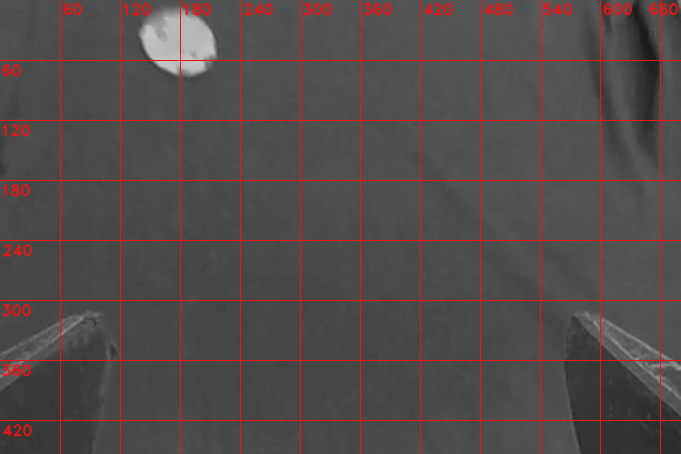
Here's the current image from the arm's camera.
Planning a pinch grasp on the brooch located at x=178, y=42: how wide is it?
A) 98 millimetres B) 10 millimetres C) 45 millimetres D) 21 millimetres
C
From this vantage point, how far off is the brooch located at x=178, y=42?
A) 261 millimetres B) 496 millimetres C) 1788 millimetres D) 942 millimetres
B
